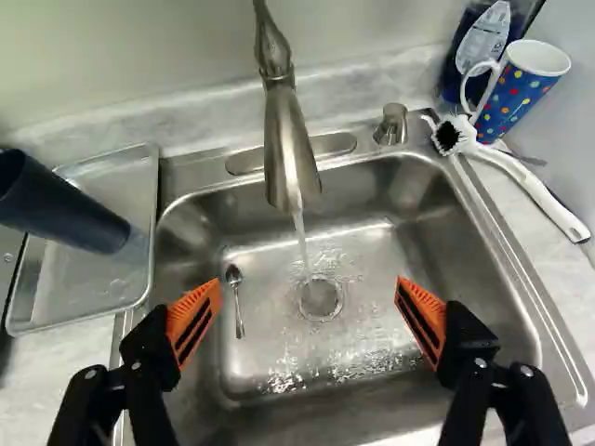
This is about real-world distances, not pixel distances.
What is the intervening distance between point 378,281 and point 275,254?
0.266m

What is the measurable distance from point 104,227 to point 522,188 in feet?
2.280

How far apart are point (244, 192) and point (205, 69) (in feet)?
0.716

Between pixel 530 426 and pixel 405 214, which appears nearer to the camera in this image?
pixel 530 426

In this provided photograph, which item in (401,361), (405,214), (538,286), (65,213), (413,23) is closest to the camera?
(65,213)

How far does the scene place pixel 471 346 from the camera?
0.109 metres

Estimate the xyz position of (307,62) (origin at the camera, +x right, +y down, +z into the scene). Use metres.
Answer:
(-0.001, -0.311, 0.402)

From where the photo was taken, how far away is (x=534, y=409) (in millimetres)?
84

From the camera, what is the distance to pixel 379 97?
46.0cm

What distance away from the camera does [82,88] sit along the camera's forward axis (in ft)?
1.178

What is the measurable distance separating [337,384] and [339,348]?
0.214ft

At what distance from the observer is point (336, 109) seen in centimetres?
46.4

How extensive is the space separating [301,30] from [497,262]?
0.480m

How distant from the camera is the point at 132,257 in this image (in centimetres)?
36.1

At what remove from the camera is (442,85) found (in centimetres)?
45.4

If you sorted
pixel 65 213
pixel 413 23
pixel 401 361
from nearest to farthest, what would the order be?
pixel 65 213 → pixel 413 23 → pixel 401 361

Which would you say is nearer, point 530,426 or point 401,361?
point 530,426

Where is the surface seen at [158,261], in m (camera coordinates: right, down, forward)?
(-0.244, 0.046, 0.362)

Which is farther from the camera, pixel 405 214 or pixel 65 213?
pixel 405 214

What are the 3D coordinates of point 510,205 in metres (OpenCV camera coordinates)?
(0.344, -0.047, 0.373)

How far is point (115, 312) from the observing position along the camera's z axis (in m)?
0.325

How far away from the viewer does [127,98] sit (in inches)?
15.32

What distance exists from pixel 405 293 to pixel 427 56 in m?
0.475
